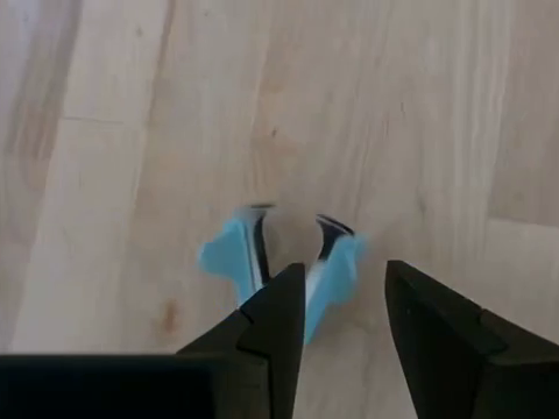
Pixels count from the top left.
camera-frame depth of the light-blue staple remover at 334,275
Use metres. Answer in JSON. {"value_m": 0.119}
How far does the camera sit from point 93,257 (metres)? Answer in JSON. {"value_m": 0.171}
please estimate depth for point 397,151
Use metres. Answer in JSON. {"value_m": 0.142}
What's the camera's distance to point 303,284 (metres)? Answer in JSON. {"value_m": 0.093}
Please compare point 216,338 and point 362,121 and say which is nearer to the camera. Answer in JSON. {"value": "point 216,338"}
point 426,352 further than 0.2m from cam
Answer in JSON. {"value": false}
